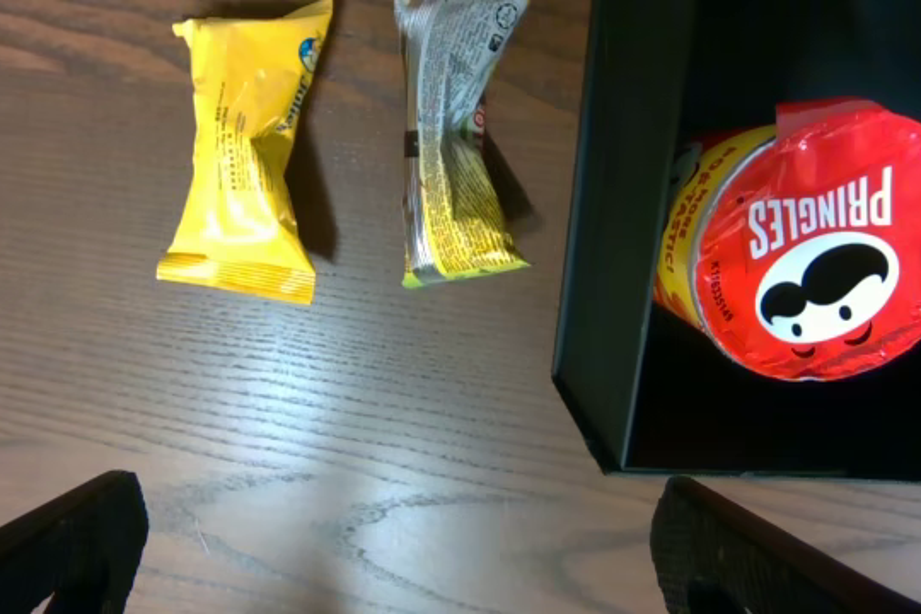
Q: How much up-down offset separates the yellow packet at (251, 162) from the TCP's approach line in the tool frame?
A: 3.1 cm up.
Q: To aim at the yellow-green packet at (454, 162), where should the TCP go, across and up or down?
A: 2.3 cm right; 3.0 cm up.
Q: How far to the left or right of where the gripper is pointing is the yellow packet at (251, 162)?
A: 5.2 cm left.
